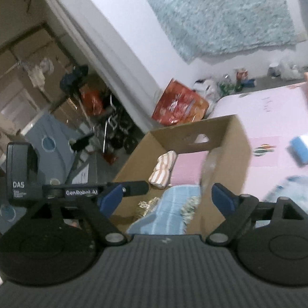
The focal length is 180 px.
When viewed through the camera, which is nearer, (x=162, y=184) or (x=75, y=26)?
(x=162, y=184)

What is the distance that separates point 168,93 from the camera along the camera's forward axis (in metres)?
1.546

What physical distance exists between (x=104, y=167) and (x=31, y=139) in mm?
1527

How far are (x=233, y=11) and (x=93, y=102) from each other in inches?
81.20

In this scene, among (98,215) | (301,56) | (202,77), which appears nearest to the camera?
(98,215)

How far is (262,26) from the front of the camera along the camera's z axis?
3.441ft

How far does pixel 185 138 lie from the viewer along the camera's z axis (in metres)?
0.493

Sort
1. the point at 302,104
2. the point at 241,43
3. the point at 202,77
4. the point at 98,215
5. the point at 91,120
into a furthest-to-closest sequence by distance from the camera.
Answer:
1. the point at 91,120
2. the point at 202,77
3. the point at 241,43
4. the point at 302,104
5. the point at 98,215

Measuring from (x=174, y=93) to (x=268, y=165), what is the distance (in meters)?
1.310

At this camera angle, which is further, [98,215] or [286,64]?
[286,64]

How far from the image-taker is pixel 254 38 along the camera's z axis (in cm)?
119.0

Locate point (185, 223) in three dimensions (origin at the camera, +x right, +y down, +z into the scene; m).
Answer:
(0.066, 0.148, 0.354)

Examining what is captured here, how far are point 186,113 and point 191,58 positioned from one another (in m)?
0.795

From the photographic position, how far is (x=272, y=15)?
2.953 ft

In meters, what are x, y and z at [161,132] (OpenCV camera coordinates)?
(0.023, -0.065, 0.539)

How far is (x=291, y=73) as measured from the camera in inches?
40.58

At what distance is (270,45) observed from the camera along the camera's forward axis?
1118 mm

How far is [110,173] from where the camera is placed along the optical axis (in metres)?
1.511

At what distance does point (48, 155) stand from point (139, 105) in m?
1.590

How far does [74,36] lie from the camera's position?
1456 millimetres

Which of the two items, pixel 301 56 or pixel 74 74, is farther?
pixel 74 74

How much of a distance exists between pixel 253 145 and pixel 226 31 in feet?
5.022

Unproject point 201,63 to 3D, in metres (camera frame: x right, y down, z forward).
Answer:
(0.529, -1.017, 1.773)
